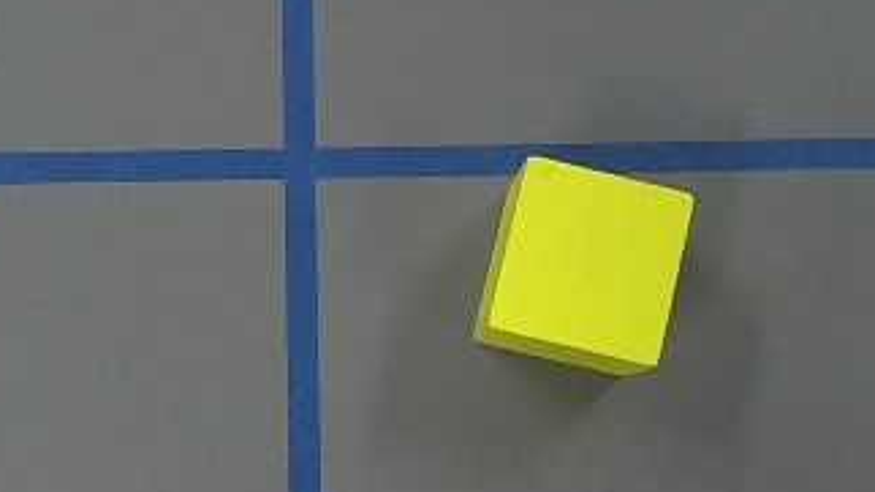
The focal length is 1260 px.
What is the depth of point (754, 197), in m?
0.407
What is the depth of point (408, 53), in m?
0.406
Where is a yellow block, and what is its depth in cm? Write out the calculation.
Location: (593, 240)
Endpoints: (494, 245), (674, 289)
Size in pixels = sqrt((674 - 494)^2 + (289 - 245)^2) = 185 px
Real size: about 5.2 cm
Depth = focal length * real size / size in pixels = 1260 * 5.2 / 185 = 35.4 cm
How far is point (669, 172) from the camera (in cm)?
40.7
